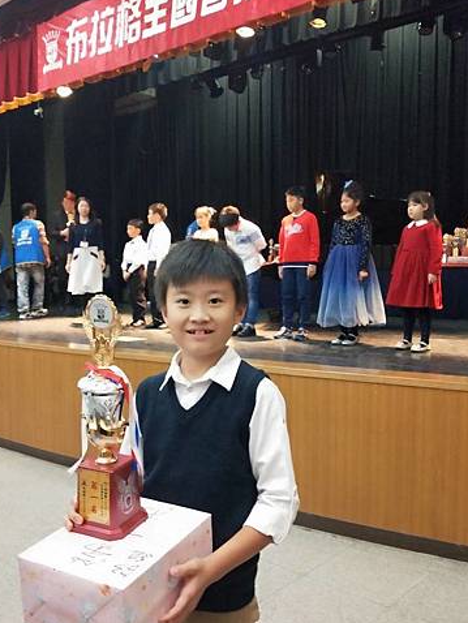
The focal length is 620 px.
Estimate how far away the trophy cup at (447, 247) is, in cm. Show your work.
Opposite edges: (446, 232), (446, 264)
Physical span ≈ 25.4 cm
Apparent span = 264 - 232 = 32 px
Depth = focal length · physical span / apparent span = 620 · 25.4 / 32 = 492.1 cm
